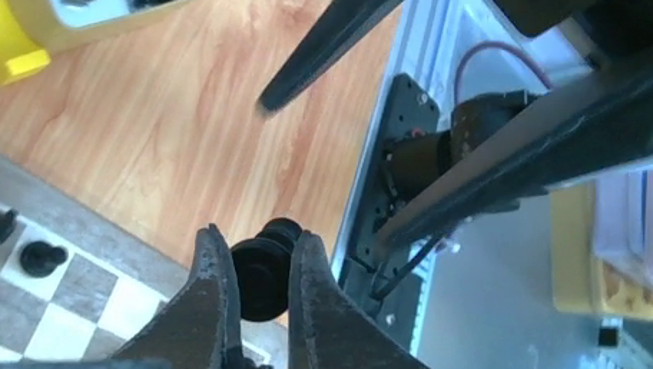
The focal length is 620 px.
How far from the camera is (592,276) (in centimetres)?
76.1

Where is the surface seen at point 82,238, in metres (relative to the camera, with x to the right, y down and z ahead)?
(-0.137, 0.030, 0.336)

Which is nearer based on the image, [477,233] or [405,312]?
[405,312]

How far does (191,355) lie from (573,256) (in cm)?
77.1

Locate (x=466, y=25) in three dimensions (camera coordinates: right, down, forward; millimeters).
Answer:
(161, -187, 735)

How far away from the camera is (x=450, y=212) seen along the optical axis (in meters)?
0.17

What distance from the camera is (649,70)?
0.13 meters

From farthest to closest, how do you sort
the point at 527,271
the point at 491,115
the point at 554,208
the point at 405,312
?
the point at 554,208
the point at 527,271
the point at 405,312
the point at 491,115

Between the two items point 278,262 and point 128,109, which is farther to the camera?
point 128,109

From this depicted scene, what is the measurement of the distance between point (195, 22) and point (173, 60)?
0.125 ft

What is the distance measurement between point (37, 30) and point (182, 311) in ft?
0.97

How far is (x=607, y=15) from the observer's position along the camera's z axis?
143 millimetres

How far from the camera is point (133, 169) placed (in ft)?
1.29

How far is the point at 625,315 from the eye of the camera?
794mm

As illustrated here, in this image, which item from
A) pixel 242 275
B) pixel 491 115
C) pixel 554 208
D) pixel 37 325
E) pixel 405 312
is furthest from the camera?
pixel 554 208

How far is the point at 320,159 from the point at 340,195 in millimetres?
37

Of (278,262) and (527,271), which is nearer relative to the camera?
(278,262)

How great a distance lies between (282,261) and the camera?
4.87 inches

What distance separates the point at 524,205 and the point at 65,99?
0.57 meters

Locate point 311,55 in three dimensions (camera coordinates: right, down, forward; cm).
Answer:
(-0.4, -3.4, 16.2)

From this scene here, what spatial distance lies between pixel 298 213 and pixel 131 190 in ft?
0.49

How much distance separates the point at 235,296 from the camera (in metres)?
0.10

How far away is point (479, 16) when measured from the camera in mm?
761
